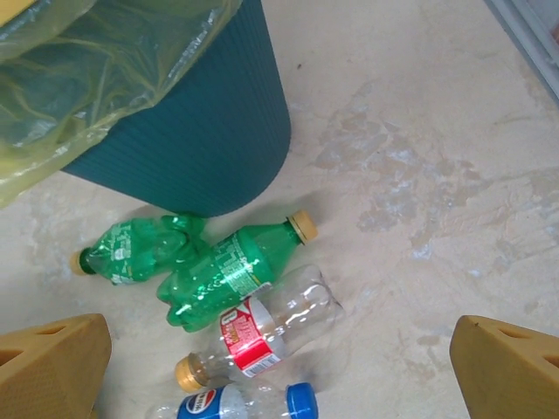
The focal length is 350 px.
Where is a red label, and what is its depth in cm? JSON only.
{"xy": [253, 355], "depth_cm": 28.0}
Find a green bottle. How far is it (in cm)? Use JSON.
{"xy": [245, 262], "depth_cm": 30.1}
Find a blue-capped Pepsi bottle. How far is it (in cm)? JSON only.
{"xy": [253, 401], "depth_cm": 29.9}
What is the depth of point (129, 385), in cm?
35.7
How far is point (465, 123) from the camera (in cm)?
35.1
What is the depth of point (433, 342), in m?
0.302
